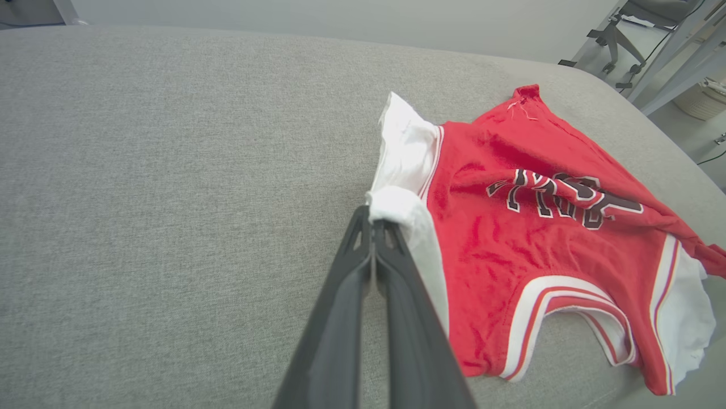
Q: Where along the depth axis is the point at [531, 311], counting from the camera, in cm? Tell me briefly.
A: About 19.2 cm.
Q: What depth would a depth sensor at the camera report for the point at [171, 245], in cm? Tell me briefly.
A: 17.2 cm from the camera.
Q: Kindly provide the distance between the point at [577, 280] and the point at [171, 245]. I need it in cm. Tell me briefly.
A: Around 29.8 cm, point to point.
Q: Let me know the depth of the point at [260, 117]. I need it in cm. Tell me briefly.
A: The camera is 24.6 cm from the point at [260, 117].
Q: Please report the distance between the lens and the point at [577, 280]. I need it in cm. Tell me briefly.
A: 21.5 cm.
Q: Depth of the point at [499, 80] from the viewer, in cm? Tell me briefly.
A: The camera is 40.3 cm from the point at [499, 80].
